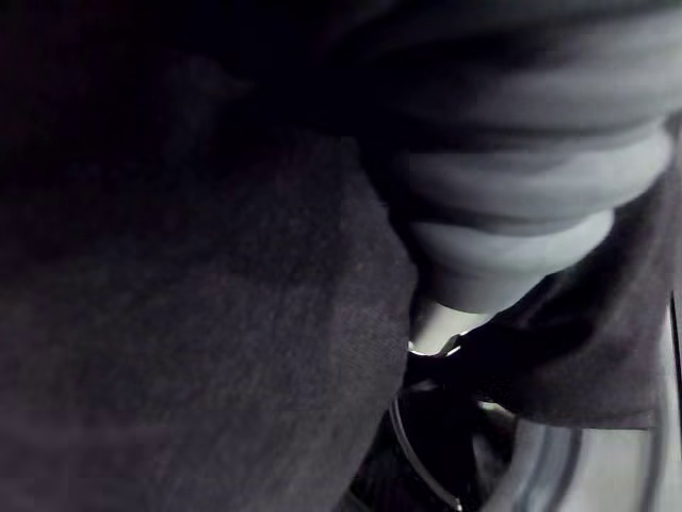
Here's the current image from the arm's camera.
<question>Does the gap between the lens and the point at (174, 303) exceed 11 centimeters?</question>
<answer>Nope.</answer>
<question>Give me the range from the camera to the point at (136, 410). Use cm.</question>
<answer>6 centimeters.</answer>
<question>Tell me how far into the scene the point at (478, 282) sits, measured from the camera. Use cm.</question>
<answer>7 centimeters.</answer>
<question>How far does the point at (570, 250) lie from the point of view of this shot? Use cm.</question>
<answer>7 centimeters.</answer>
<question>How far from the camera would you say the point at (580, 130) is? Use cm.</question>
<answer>5 centimeters.</answer>
